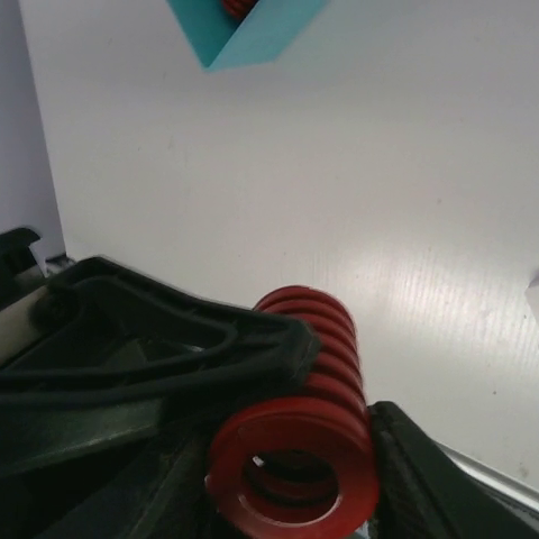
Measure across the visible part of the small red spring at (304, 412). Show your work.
True span ≈ 2.6 cm
Endpoints: (222, 425), (365, 404)
Span in pixels = sqrt((365 - 222)^2 + (425 - 404)^2) = 145 px
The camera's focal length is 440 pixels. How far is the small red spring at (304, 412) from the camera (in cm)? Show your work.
Depth = focal length * true span / span in pixels = 440 * 2.6 / 145 = 7.9 cm
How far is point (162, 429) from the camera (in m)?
0.075
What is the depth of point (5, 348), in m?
0.110
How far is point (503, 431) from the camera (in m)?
0.331
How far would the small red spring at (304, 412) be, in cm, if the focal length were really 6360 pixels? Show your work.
Depth = focal length * true span / span in pixels = 6360 * 2.6 / 145 = 114.0 cm
